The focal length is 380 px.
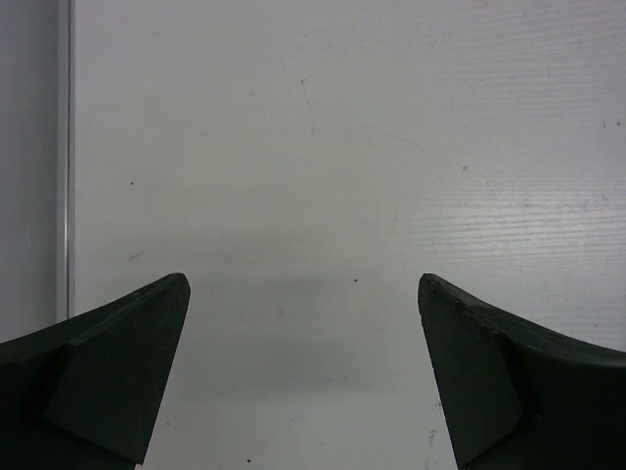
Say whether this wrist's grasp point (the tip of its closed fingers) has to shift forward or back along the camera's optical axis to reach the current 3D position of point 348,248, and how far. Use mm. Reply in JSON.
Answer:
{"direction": "forward", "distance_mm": 105}

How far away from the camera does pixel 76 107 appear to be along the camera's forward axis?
291 millimetres

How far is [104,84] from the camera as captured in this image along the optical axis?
0.944ft

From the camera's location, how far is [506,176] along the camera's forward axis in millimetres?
240

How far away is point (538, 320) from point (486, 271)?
1.68 inches

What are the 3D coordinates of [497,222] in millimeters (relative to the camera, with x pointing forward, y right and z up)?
(240, 115, 11)

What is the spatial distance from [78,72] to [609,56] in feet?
1.210

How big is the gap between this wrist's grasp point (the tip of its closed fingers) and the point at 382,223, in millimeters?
117

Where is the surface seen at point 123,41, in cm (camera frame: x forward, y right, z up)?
(28.6, -14.5, 15.0)

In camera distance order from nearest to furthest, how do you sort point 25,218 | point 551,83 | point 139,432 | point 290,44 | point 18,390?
point 18,390 < point 139,432 < point 551,83 < point 290,44 < point 25,218

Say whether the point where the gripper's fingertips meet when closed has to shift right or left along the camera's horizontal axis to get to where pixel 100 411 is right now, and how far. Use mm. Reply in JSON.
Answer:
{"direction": "left", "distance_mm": 46}

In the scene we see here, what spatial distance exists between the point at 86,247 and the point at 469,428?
286mm

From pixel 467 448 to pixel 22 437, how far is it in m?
0.102

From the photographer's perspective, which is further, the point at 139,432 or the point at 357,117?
the point at 357,117

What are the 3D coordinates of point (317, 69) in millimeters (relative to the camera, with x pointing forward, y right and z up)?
(261, 1, 118)

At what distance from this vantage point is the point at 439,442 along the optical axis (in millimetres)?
241

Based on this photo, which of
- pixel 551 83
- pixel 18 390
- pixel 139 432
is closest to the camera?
pixel 18 390

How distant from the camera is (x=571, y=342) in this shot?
0.267ft

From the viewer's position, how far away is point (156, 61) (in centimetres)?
28.1

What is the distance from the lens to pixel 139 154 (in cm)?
28.1

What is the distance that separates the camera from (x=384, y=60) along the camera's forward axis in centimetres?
25.4

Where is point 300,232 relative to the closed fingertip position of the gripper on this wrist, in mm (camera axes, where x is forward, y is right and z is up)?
(110, -4, 22)

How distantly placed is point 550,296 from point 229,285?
0.207m

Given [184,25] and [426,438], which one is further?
[184,25]

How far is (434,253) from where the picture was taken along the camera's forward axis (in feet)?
0.805

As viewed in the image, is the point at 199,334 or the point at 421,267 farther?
the point at 199,334

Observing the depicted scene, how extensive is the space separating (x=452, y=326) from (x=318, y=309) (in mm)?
151
